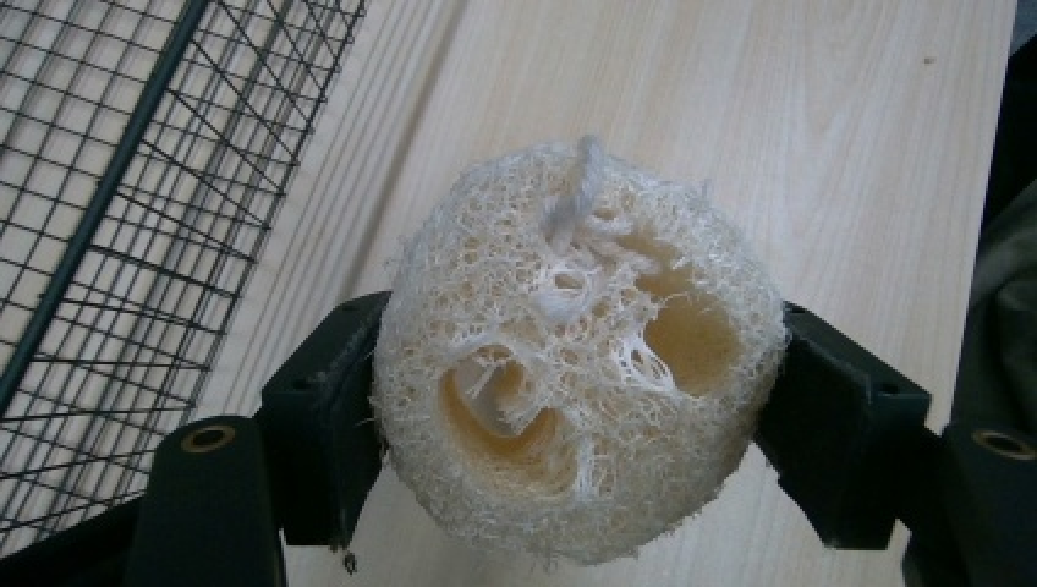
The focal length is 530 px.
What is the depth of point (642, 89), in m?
0.207
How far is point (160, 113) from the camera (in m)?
0.197
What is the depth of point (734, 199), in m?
0.201
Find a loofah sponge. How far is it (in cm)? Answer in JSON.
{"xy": [580, 341], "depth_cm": 7.3}
